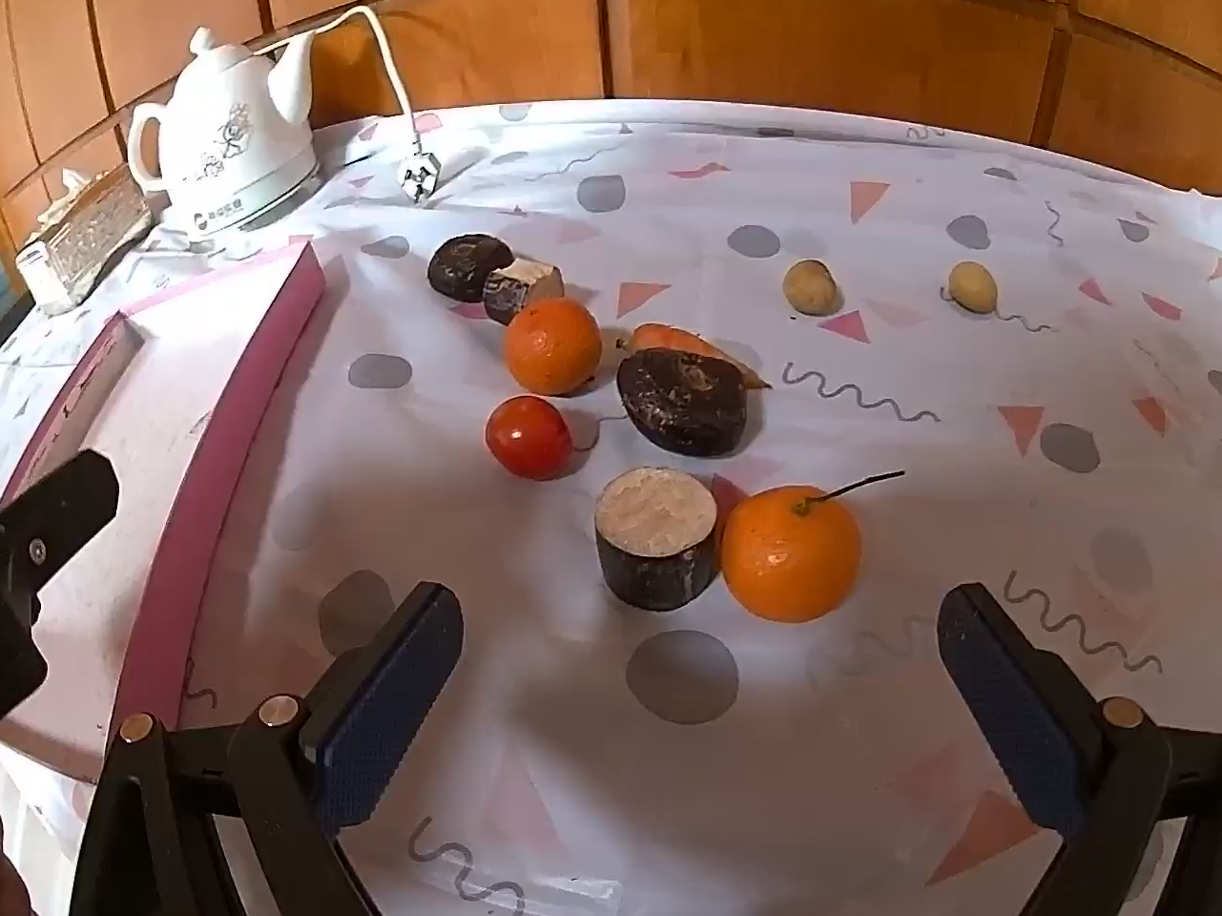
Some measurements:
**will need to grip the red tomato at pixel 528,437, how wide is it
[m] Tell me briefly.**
Measured across, the red tomato at pixel 528,437 comes to 0.031 m.

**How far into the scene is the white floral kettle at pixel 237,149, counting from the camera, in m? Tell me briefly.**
Measured from the camera, the white floral kettle at pixel 237,149 is 0.329 m away.

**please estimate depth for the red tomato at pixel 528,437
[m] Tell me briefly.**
The distance from the camera to the red tomato at pixel 528,437 is 0.190 m.

